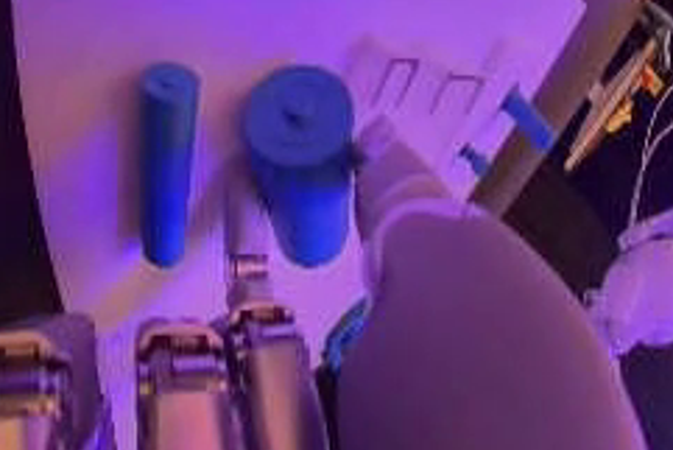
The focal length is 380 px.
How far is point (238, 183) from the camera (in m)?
0.127
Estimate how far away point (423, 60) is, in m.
0.138
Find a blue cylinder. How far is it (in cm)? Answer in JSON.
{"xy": [171, 93], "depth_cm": 7.8}
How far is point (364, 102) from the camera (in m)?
0.138
